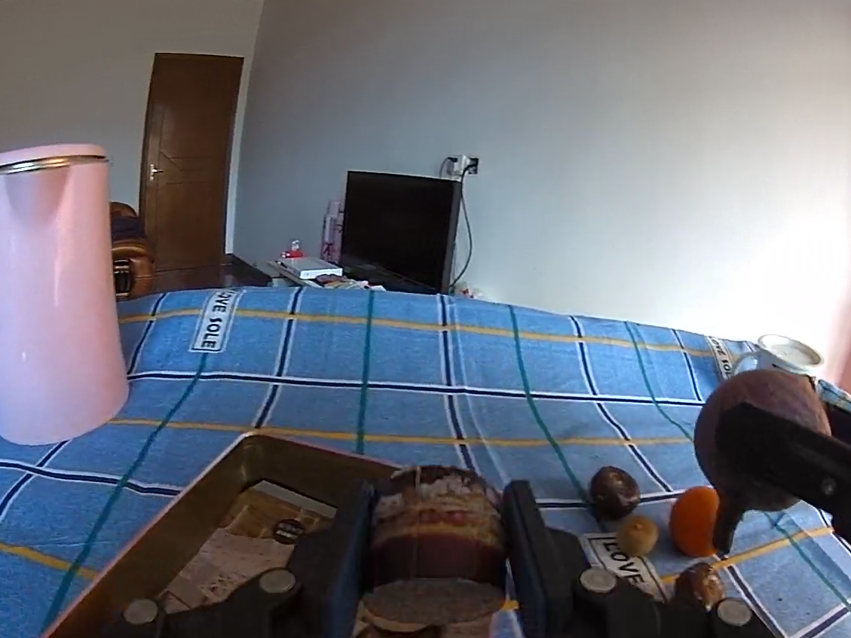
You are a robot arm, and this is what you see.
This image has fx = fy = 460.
- Locate a dark round fruit and estimate the distance from the camera (cm).
- (613, 492), 28.4 cm
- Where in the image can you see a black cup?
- can't see any black cup
